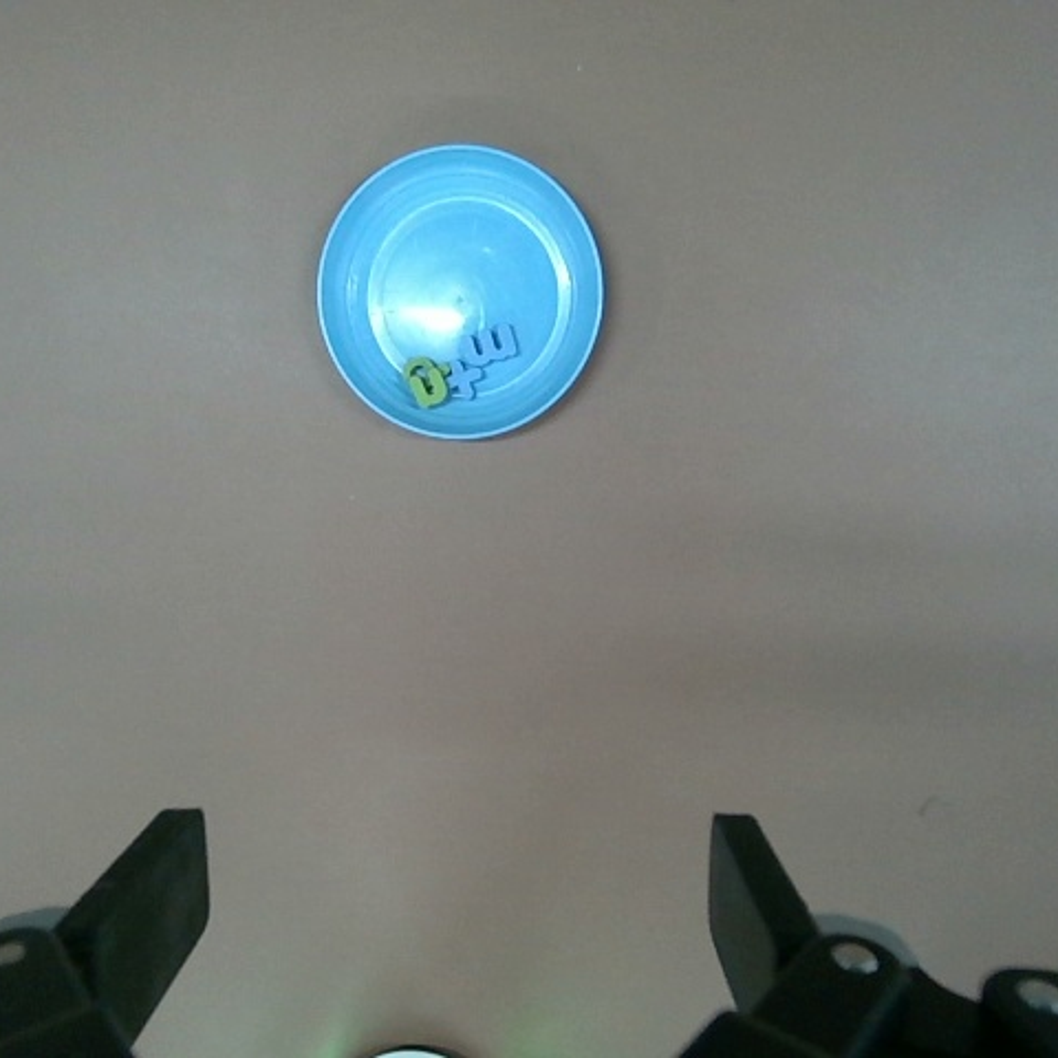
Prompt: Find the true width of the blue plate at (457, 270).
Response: 198 millimetres.

